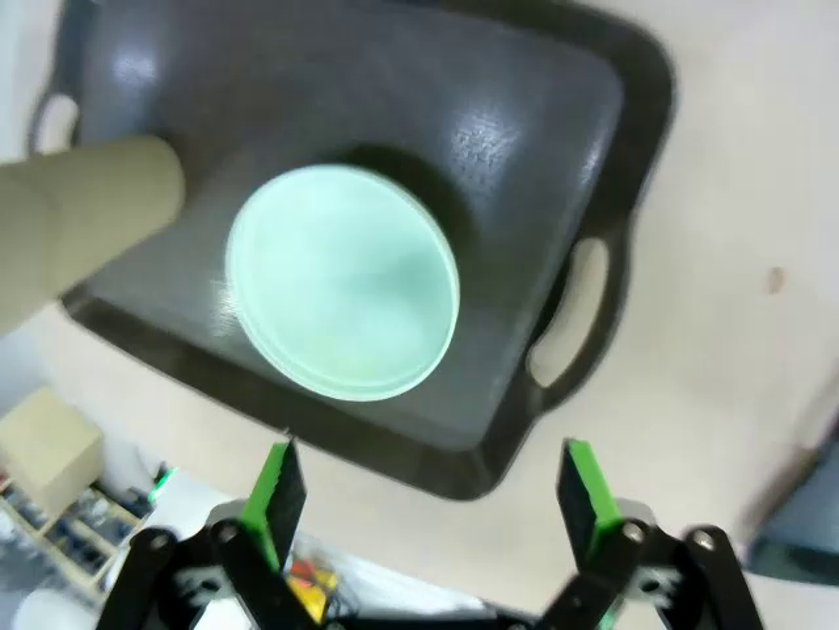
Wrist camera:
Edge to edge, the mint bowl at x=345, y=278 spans 11.5 centimetres.
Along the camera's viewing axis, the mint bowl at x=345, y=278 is 26.0 centimetres out.
